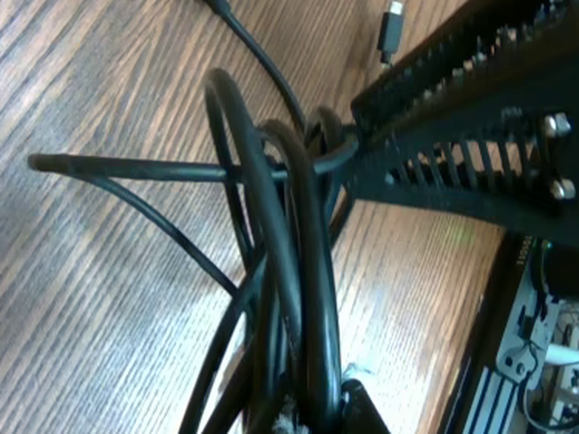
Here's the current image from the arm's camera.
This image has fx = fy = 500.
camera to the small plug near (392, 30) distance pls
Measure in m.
Roughly 0.282 m from the viewpoint.
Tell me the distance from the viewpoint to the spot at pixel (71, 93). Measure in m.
Maybe 0.202 m.
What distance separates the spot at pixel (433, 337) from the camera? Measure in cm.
34.2 cm, roughly.
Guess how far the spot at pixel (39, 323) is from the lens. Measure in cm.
Approximately 20.0 cm.
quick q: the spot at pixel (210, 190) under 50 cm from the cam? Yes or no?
yes
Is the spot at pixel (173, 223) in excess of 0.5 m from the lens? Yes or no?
no
